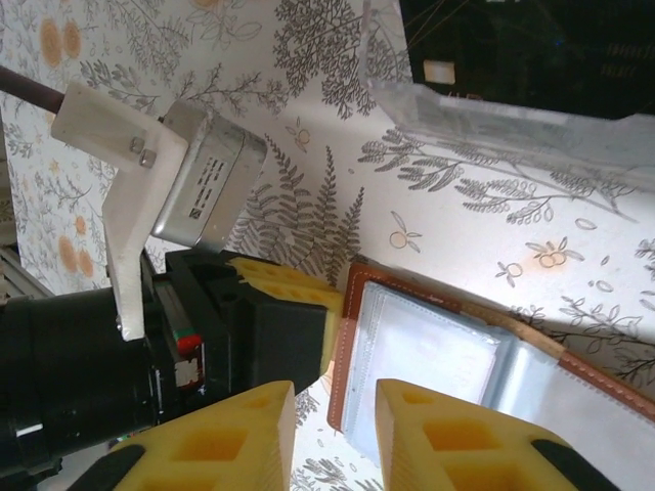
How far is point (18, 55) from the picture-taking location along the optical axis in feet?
1.285

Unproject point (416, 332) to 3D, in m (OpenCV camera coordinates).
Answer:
(0.038, 0.039, 0.177)

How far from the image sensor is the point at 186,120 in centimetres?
11.7

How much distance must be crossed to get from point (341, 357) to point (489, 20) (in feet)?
0.554

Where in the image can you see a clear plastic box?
(491,118)

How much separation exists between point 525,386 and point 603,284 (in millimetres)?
48

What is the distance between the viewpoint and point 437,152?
0.169 metres

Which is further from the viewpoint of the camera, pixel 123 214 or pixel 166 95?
pixel 166 95

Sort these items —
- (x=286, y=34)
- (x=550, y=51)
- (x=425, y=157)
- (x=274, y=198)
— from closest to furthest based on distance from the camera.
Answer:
(x=550, y=51) → (x=425, y=157) → (x=286, y=34) → (x=274, y=198)

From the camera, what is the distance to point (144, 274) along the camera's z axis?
6.43 inches

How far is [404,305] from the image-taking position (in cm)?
17.7

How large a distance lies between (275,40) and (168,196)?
13.0 cm

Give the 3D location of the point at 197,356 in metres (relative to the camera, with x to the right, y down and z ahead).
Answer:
(-0.041, 0.034, 0.123)

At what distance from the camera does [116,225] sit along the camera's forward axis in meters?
0.121

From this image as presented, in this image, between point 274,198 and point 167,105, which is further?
point 167,105

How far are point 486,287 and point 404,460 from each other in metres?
0.121

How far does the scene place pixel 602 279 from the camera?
0.471 feet

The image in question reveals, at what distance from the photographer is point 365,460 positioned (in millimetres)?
231
